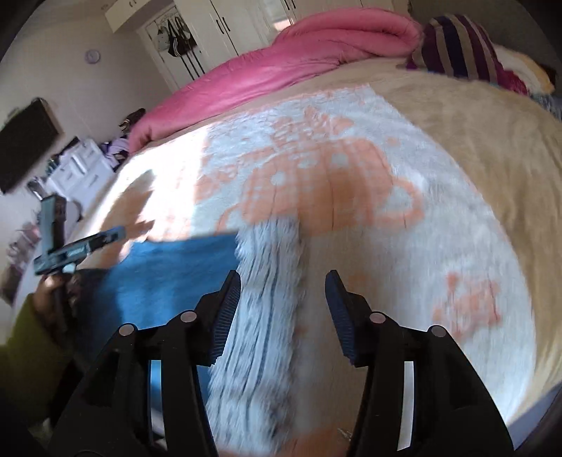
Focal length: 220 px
Which is more close to camera, the point at (236,346) or the point at (449,155)?
The point at (236,346) is closer.
The point at (393,180): more than 410 mm from the lens or not?
no
Which one is closer up, the point at (105,302) or the point at (174,87)?
I'd say the point at (105,302).
